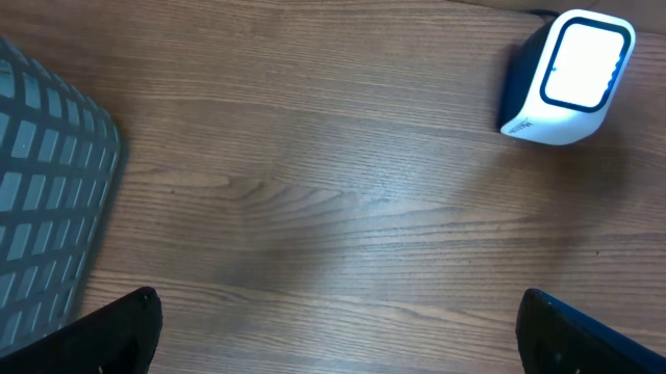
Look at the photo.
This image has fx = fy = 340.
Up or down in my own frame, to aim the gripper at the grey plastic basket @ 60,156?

It's down in the gripper's frame.

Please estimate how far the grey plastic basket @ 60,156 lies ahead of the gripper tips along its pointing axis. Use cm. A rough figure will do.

Something like 18 cm.

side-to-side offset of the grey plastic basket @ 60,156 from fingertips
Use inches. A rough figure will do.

Probably 9 in to the left.

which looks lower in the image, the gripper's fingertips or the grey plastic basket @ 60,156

The gripper's fingertips are lower in the image.

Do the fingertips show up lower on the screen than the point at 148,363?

No.

